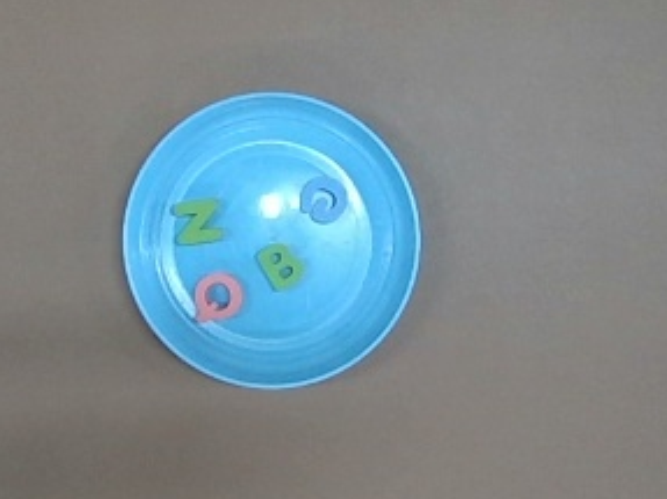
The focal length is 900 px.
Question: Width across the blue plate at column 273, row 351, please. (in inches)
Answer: about 8 inches

